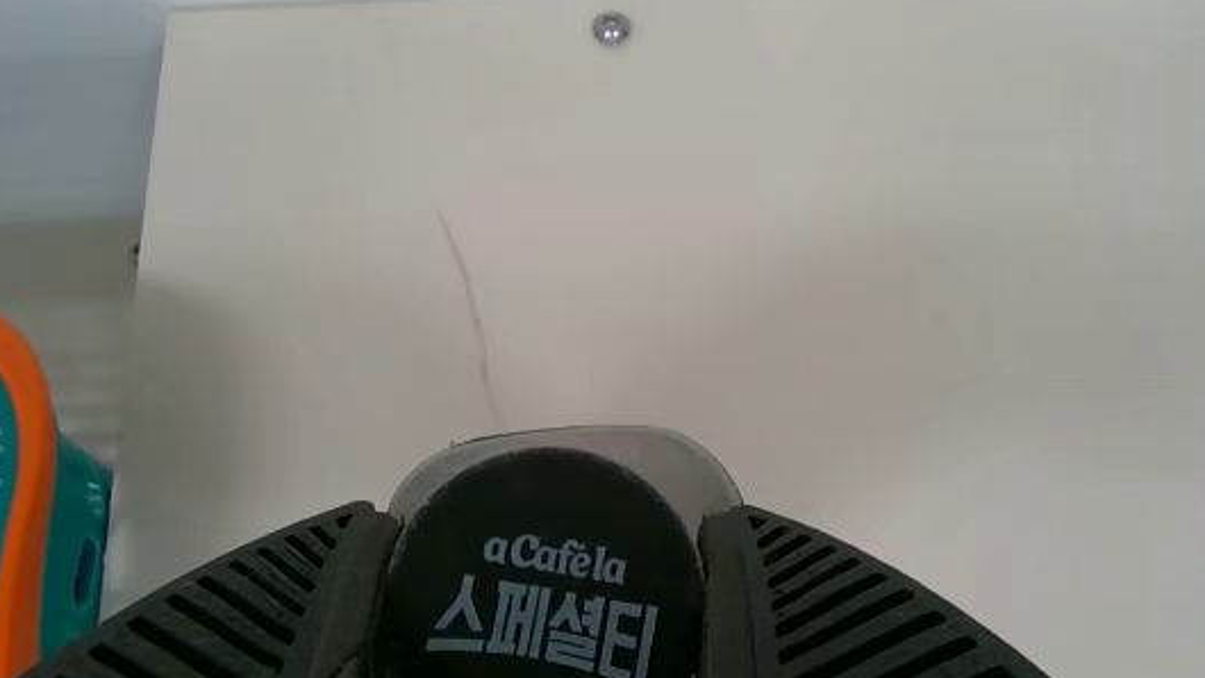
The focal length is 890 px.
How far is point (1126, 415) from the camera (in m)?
0.287
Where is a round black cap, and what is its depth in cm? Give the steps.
Position in the image: (544, 576)
Opposite edges: (389, 607), (701, 607)
Size in the image = 701 - 389 = 312 px
True size ≈ 3.7 cm
Distance = focal length * true size / size in the image = 890 * 3.7 / 312 = 10.6 cm
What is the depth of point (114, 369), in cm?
44.1
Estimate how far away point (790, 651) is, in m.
0.093
